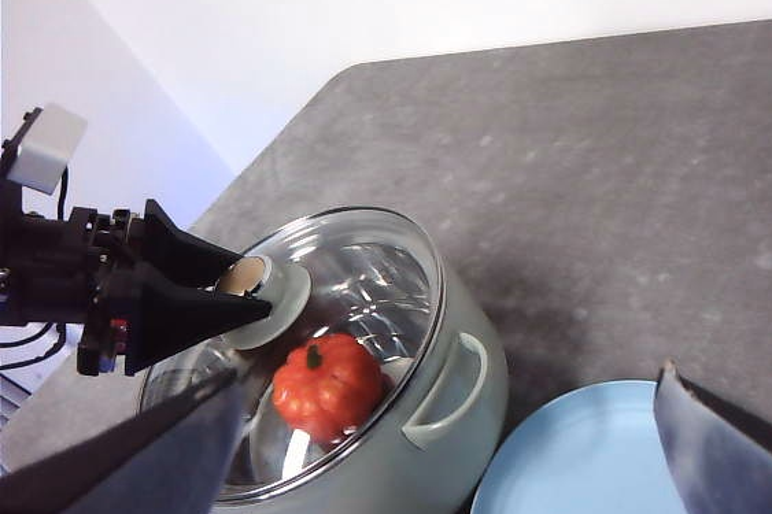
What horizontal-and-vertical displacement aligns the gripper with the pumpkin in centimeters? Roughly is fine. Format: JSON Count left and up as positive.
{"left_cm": 8, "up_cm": -16}

